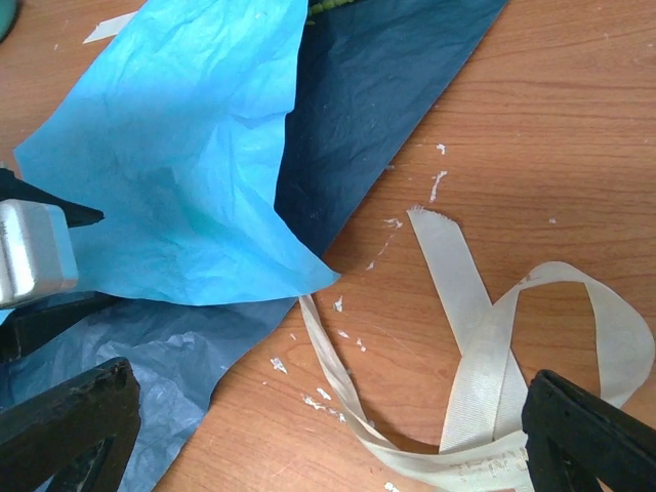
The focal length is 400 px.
Is the spot at pixel (341, 396) farther from the camera than the spot at pixel (114, 258), or is it the other way around?
Answer:
spot at pixel (114, 258)
Tell me the distance from the camera to the spot at pixel (220, 16). (in inches) Number only.
Answer:
11.3
So how far away from us is the spot at pixel (354, 382) in this picture? (in inches) Number only.
Answer:
8.9
